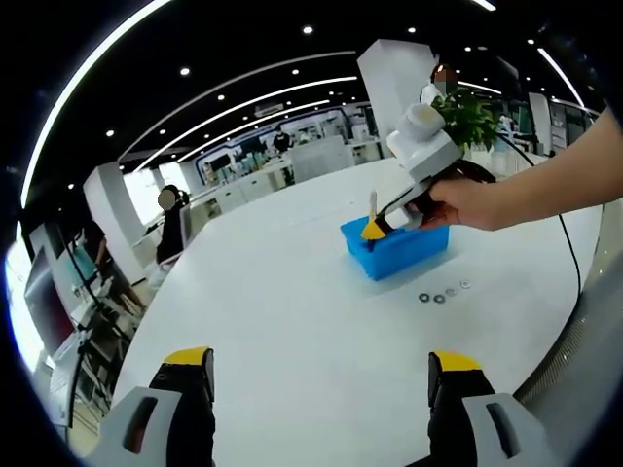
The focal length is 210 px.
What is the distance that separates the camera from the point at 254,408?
0.179m

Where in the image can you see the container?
(399, 251)

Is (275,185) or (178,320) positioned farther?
(275,185)

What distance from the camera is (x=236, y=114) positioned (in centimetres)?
403.1

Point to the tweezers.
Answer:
(372,203)

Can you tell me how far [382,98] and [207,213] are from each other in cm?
349.3

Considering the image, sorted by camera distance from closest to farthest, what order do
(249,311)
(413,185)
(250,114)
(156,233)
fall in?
(413,185) < (249,311) < (156,233) < (250,114)

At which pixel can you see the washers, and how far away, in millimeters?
[438, 299], 239 millimeters

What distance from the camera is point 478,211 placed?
167 mm

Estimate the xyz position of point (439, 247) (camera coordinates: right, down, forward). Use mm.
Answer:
(198, -8, 309)

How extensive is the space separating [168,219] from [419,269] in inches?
73.33

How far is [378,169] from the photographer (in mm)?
885

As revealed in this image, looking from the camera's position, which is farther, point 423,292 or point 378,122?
point 378,122

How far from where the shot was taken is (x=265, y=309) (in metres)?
0.322

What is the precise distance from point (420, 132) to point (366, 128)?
3.509 m

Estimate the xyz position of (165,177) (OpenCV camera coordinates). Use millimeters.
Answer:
(-4296, -2059, 4155)

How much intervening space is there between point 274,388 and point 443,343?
20.2cm

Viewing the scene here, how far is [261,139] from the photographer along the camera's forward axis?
15.081 feet

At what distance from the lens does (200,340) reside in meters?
0.294

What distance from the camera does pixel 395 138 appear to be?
19.0 cm
